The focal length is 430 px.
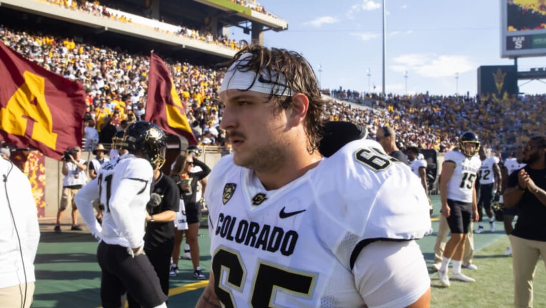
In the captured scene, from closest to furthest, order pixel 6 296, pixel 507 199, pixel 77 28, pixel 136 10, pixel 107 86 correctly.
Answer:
pixel 6 296 < pixel 507 199 < pixel 107 86 < pixel 77 28 < pixel 136 10

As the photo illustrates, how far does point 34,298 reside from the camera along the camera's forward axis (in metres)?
4.95

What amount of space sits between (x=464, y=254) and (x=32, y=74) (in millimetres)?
6490

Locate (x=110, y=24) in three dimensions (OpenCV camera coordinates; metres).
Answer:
(-10.81, -8.65, 28.77)

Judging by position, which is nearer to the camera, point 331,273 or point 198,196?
point 331,273

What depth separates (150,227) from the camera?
424 centimetres

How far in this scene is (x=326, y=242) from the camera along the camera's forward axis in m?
1.35

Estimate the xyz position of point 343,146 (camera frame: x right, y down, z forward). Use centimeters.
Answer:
(28, -3, 172)

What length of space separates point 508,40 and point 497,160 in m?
36.2

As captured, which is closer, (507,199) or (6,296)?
(6,296)

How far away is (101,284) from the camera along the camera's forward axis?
3551 millimetres

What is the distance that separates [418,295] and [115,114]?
46.7 ft

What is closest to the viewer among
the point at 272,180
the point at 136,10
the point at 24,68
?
the point at 272,180

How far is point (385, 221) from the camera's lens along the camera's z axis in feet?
4.11

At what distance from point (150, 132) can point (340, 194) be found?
2.72 metres

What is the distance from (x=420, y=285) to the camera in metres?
1.30

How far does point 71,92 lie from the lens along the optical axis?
5500 millimetres

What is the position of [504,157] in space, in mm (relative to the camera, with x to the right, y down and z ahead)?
(11302, 160, 21031)

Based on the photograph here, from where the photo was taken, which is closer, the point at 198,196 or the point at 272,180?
the point at 272,180

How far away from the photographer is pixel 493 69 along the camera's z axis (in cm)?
4500

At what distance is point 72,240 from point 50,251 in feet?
3.01

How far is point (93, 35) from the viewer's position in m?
30.1

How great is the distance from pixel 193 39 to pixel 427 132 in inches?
782
